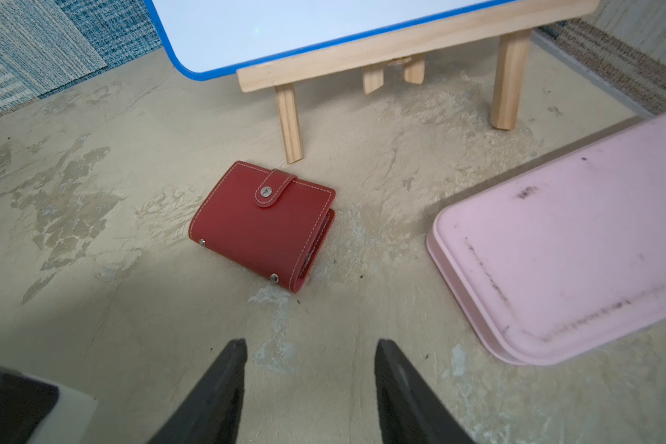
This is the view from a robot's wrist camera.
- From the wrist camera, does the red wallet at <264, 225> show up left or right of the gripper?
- left
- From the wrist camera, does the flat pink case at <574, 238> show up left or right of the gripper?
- right
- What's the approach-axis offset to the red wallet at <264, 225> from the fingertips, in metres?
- 0.117 metres
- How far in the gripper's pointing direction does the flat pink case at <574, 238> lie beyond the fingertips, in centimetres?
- 6.3 centimetres
